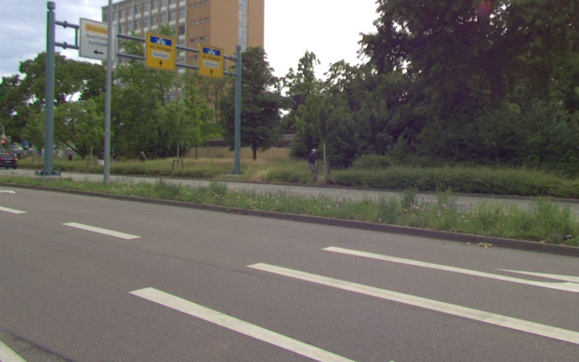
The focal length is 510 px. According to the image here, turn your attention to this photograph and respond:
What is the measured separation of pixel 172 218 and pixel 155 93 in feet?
176

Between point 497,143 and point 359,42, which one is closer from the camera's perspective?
point 497,143

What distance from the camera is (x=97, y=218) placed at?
1213 centimetres

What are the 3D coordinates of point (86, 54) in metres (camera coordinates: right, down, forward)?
(-9.18, -5.65, 24.05)

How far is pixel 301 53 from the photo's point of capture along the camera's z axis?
49.6m

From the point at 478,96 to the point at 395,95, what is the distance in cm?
1005

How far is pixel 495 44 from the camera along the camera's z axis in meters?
26.4

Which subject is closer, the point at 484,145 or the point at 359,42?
the point at 484,145

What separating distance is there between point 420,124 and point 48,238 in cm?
3661

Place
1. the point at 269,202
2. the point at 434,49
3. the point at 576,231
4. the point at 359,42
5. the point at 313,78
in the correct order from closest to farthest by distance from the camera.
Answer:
the point at 576,231, the point at 269,202, the point at 434,49, the point at 359,42, the point at 313,78

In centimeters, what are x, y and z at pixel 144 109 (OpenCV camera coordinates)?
(-1677, -817, 6141)

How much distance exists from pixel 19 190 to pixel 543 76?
2929cm

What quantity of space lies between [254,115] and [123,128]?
19827mm

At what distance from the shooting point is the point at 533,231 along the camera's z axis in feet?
24.8

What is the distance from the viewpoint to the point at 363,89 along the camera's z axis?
43.2 metres

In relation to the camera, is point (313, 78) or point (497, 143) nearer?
point (497, 143)

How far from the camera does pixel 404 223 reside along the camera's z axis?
896cm

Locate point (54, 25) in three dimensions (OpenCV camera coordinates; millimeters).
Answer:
(-10182, -6621, 23013)

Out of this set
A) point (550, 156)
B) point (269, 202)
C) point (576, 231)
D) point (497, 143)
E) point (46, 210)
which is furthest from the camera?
point (497, 143)

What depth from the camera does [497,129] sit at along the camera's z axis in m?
24.6

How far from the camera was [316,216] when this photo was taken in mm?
10454

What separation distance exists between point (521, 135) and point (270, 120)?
28441mm

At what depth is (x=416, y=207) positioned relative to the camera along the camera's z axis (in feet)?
33.9
